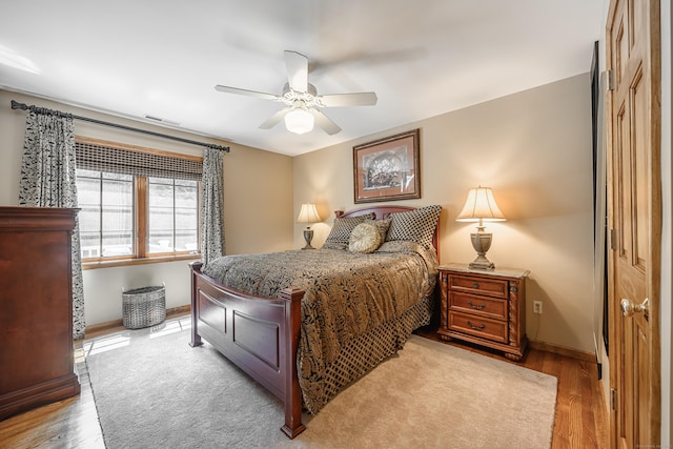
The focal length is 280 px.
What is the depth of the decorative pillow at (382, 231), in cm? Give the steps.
Edges: (365, 221), (391, 221)
Physical span: about 31.5 cm
Span in pixels = 391 - 365 = 26 px
Distance = focal length * physical span / span in pixels = 280 * 31.5 / 26 = 339.2 cm
